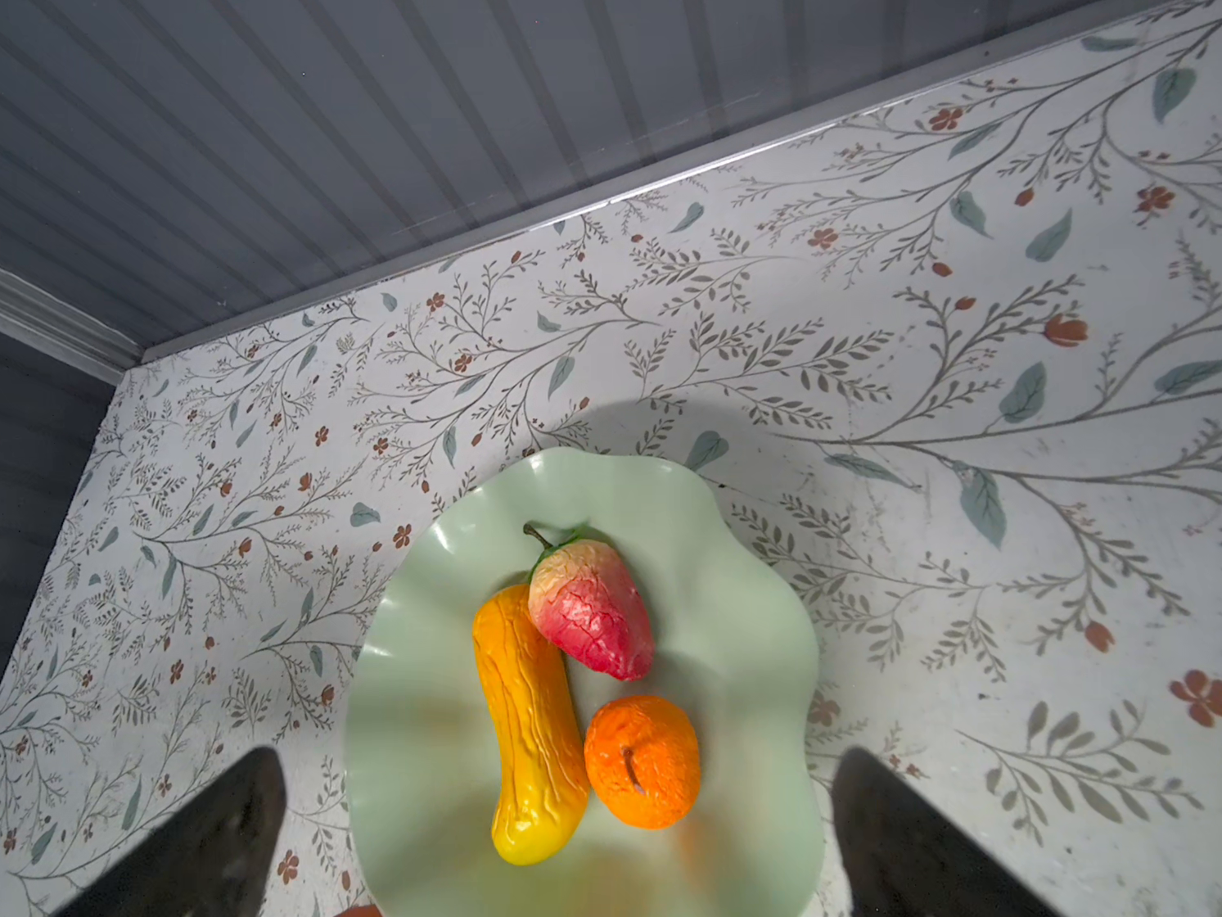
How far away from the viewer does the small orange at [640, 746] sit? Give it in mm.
236 millimetres.
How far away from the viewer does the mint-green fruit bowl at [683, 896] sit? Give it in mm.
219 millimetres.
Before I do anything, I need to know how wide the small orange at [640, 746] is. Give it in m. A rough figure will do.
About 0.05 metres, judging by the image.
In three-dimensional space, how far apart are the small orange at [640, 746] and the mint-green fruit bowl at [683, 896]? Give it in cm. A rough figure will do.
Approximately 5 centimetres.
